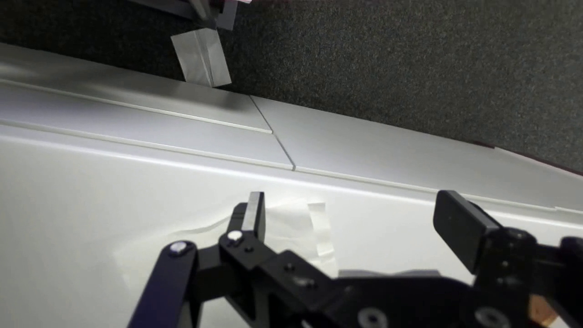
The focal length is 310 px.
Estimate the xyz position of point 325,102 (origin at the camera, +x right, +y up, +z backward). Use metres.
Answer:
(0.162, 0.256, -1.302)

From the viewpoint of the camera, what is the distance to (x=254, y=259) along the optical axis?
0.10m

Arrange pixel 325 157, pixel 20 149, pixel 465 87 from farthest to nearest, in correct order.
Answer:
pixel 465 87 → pixel 325 157 → pixel 20 149

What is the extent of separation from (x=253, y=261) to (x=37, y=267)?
12.67 inches

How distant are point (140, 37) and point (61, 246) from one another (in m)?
0.97

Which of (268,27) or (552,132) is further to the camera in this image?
(552,132)

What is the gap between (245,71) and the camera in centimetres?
119.4

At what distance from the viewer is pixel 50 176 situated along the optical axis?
283 mm

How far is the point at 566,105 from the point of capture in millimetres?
1566

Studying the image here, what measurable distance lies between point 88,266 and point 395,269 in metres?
0.35

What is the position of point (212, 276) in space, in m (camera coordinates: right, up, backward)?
(-0.026, -0.040, -0.109)

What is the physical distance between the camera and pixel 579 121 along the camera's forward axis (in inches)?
63.68

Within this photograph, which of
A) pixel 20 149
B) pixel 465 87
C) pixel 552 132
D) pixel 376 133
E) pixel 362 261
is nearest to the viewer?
pixel 20 149

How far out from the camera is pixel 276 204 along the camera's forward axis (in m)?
0.34

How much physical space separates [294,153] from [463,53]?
1286 millimetres

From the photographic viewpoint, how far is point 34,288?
0.32 metres

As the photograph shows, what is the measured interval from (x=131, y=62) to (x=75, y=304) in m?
0.97

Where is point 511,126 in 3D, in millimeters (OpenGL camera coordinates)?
(1108, 183, -1539)

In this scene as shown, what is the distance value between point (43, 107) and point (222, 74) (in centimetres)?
85.5

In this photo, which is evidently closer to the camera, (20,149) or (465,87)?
(20,149)

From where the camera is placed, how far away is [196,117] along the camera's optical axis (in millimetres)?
515

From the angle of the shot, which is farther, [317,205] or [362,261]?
[362,261]

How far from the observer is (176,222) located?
0.32m
